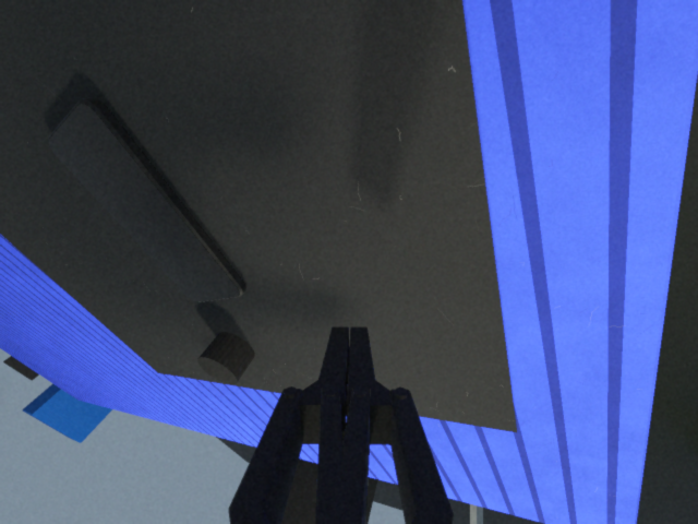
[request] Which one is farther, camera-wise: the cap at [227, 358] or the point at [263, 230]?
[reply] The cap at [227, 358]
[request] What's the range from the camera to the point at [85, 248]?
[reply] 11.6 in
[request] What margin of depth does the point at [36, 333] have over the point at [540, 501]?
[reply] 12.2 in
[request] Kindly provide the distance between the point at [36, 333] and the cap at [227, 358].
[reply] 24.9 in
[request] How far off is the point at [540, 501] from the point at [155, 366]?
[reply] 21.1 in
